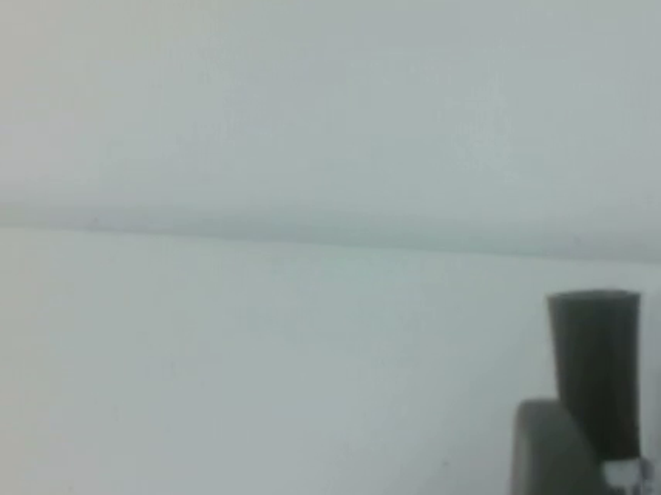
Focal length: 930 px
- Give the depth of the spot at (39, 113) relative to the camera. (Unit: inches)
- about 22.5 in
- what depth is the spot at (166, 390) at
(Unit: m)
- about 0.459 m
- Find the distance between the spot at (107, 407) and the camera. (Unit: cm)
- about 45.9 cm
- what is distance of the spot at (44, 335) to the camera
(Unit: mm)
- about 545 mm
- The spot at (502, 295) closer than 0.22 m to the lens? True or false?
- false
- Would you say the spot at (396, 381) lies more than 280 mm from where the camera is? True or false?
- true
